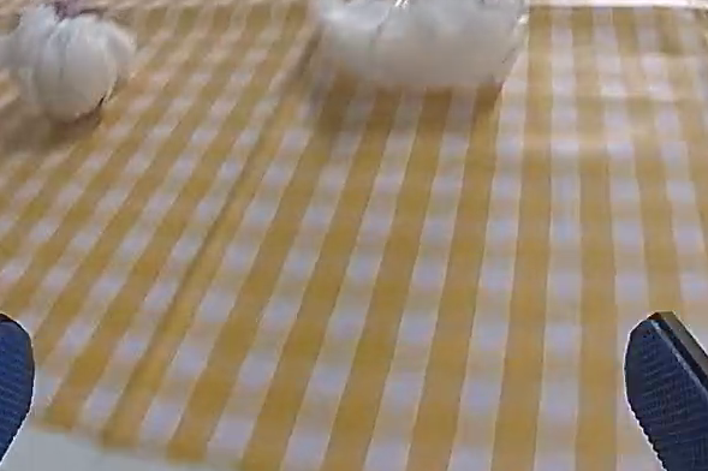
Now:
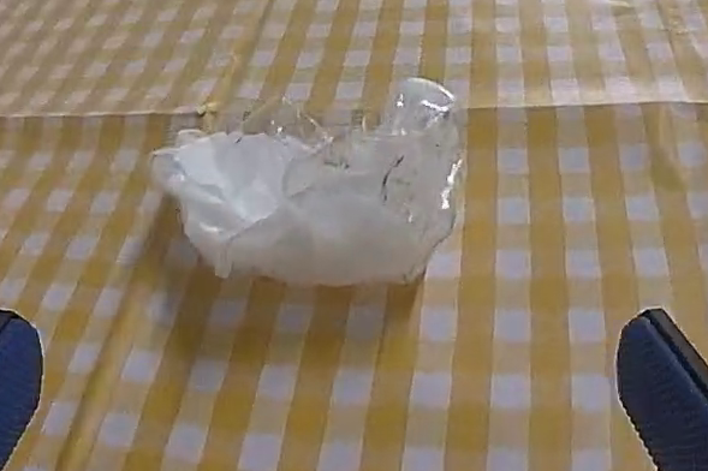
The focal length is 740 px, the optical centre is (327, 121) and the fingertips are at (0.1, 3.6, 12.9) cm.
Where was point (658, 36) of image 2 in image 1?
out of view
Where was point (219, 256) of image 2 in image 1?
[353, 74]
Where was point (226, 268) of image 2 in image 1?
[358, 83]
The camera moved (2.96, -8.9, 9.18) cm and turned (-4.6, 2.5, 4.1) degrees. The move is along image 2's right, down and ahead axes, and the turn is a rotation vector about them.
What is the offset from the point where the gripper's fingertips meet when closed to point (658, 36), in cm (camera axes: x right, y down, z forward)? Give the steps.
Same point in image 1: out of view, so can't triangulate
Estimated depth ≈ 29.0 cm
Right of the camera ≈ 14.0 cm
Down from the camera ≈ -3.6 cm
Offset = (right, down, depth) - fingertips = (14.0, -3.6, 29.0) - (0.1, 3.6, 12.9) = (13.9, -7.2, 16.1) cm
Between the fingers? no
